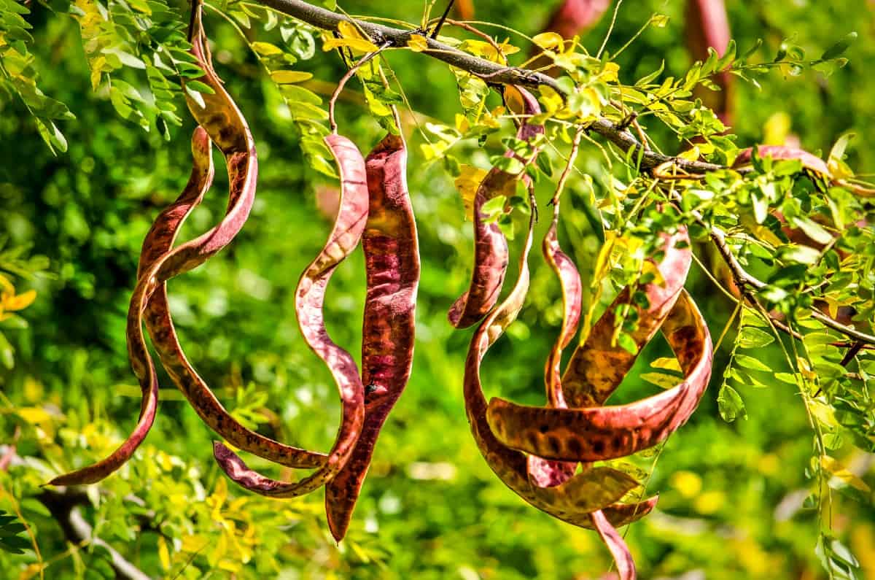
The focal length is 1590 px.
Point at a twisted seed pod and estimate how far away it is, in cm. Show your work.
Location: (381, 316)
Endpoints: (340, 537), (402, 141)
Span in pixels = sqrt((402 - 340)**2 + (537 - 141)**2) = 401 px
True span ~ 21.2 cm
Depth = focal length * true span / span in pixels = 1590 * 21.2 / 401 = 84.1 cm
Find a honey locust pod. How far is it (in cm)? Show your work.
Location: (314, 324)
Endpoints: (293, 496), (370, 55)
Span in pixels = sqrt((370 - 293)**2 + (496 - 55)**2) = 448 px
True span ~ 23.0 cm
Depth = focal length * true span / span in pixels = 1590 * 23.0 / 448 = 81.6 cm
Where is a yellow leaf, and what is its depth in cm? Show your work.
Location: (469, 187)
Endpoints: (467, 219), (471, 165)
Span in pixels = sqrt((471 - 467)**2 + (219 - 165)**2) = 54 px
True span ~ 3.2 cm
Depth = focal length * true span / span in pixels = 1590 * 3.2 / 54 = 94.2 cm
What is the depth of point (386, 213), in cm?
85.4
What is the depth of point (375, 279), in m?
0.850
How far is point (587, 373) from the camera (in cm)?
83.4
